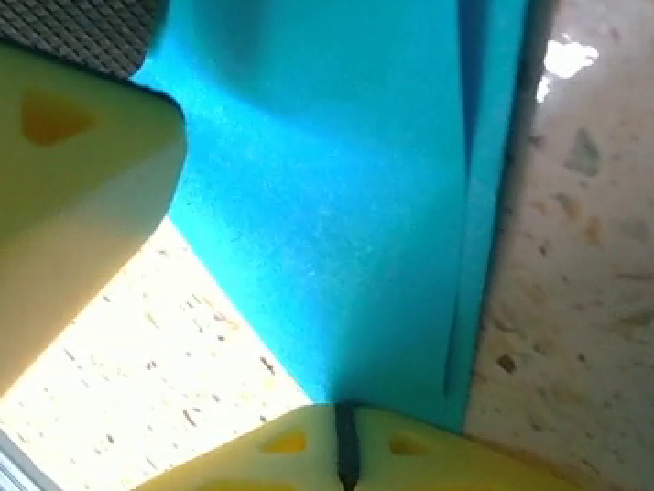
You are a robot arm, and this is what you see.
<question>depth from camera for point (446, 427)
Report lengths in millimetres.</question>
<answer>83</answer>
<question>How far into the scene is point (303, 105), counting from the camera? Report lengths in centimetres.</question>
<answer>6.8</answer>
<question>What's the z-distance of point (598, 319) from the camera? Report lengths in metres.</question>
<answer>0.062</answer>
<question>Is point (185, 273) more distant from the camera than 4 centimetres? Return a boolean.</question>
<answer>true</answer>
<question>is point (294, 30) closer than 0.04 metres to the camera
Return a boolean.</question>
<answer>false</answer>
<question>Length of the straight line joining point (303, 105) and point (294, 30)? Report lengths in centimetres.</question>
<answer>0.8</answer>
